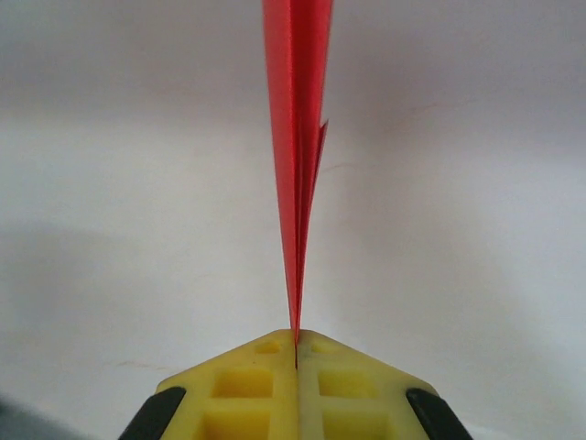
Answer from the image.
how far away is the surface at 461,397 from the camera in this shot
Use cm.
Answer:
19.0
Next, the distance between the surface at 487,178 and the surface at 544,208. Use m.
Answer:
0.031
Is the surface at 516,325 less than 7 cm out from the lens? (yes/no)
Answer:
no
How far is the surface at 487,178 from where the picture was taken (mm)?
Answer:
191
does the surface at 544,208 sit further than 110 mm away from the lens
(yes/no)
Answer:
yes
